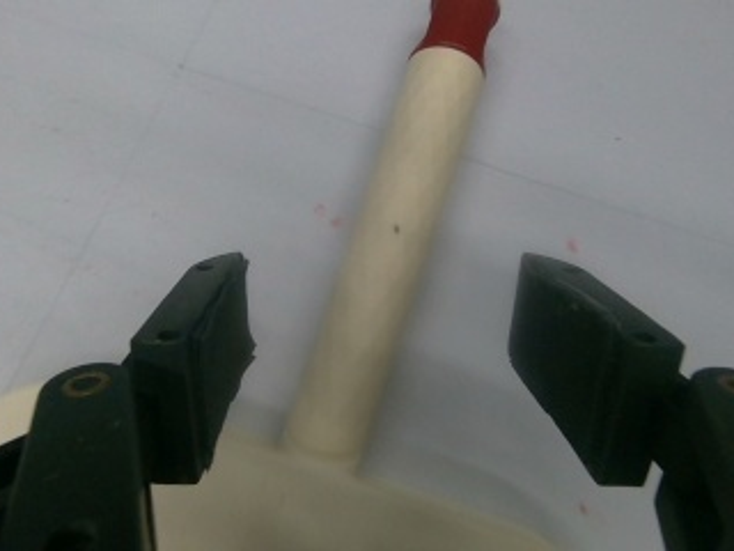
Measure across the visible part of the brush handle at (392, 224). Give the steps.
Physical span ~ 2.1 cm
Opposite edges: (360, 214), (432, 238)
Span in the image = sqrt((432 - 360)**2 + (238 - 214)**2) = 76 px
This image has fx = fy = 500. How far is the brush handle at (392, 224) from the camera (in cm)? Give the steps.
Distance from the camera = focal length * physical span / span in the image = 500 * 2.1 / 76 = 13.8 cm
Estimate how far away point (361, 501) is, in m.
0.13
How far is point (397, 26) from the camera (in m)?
0.17
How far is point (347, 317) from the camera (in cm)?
13.2
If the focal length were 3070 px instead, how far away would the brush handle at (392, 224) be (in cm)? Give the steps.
Distance from the camera = focal length * physical span / span in the image = 3070 * 2.1 / 76 = 84.8 cm
